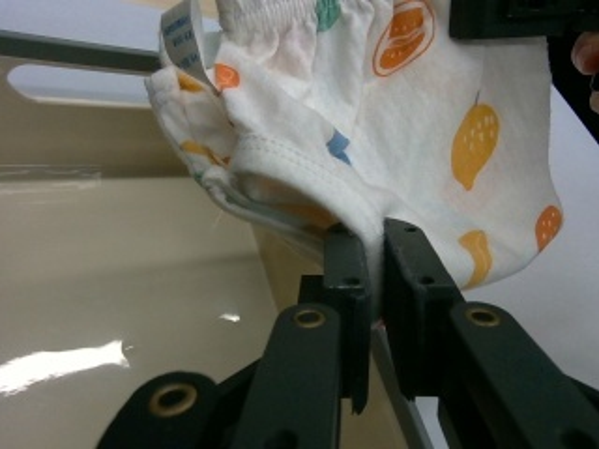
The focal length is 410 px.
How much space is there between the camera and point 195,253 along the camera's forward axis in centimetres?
27.0

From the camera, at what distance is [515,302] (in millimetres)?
365

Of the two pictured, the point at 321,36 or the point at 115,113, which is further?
the point at 115,113

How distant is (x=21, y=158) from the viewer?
9.87 inches

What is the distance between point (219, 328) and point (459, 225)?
0.161 metres

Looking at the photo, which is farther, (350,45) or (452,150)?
(452,150)

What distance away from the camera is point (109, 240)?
0.841ft

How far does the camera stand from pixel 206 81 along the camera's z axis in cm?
10.2

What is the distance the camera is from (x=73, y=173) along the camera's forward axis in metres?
0.267

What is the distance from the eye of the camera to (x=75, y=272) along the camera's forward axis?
238 mm

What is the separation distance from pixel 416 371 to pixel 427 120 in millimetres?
100

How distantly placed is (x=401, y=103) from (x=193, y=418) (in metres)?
0.122

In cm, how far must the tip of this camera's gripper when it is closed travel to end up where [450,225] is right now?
4.2

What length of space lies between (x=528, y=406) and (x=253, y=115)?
0.079 metres

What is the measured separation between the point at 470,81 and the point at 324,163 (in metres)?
0.097

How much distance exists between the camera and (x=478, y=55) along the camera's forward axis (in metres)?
0.155

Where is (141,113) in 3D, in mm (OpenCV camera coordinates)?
(-95, -68, 256)

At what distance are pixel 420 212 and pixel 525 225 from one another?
0.202 feet

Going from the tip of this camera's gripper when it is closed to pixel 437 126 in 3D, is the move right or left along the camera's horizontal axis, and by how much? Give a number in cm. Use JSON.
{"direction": "right", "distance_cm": 3.1}

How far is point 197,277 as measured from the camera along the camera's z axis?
0.261 m

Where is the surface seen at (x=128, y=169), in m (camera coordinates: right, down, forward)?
(-0.113, -0.037, 0.281)

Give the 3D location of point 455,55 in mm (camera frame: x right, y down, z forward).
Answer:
(61, -66, 152)

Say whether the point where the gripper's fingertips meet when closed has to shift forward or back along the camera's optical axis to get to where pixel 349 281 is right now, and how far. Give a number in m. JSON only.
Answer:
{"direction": "back", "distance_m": 0.031}

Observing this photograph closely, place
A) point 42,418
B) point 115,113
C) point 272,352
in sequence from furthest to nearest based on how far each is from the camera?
1. point 115,113
2. point 42,418
3. point 272,352

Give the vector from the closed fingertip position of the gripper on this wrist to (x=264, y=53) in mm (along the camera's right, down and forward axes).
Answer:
(-29, -54, 0)

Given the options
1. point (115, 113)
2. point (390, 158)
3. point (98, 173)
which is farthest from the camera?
point (98, 173)
